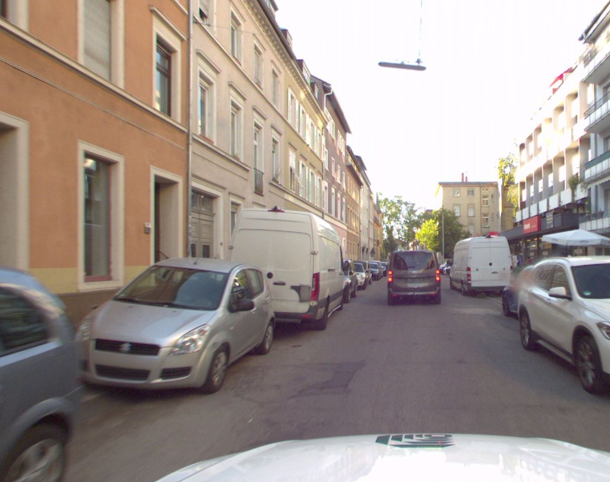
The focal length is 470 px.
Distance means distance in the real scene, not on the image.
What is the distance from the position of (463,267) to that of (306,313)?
476 inches

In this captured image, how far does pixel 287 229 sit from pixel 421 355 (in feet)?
12.8

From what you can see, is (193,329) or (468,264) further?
(468,264)

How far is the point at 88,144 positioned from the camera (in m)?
10.2

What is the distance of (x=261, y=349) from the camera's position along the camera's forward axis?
27.4ft

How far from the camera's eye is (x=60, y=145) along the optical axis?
373 inches

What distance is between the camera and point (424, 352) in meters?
7.58

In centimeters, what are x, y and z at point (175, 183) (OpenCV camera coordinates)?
(-321, -147, 1346)

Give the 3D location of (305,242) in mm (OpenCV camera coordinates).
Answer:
(90, 40, 9797)

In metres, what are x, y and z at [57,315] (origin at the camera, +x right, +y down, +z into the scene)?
(-1.56, 0.49, 3.48)

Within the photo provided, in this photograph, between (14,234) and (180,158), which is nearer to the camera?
(14,234)

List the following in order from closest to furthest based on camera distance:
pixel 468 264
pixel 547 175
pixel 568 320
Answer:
pixel 568 320 → pixel 468 264 → pixel 547 175

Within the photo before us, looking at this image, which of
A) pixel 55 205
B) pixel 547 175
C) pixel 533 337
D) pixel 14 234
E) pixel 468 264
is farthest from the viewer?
pixel 547 175

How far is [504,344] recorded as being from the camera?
7898 millimetres

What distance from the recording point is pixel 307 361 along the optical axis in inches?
297

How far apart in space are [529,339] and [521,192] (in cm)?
6189

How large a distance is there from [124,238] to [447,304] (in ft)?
31.9

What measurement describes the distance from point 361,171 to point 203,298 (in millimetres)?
52937

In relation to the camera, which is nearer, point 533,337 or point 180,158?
point 533,337

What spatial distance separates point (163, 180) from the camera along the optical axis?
13.2 meters

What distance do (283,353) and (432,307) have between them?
7.55m

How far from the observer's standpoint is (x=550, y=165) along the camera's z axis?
5054 cm

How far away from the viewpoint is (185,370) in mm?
5743
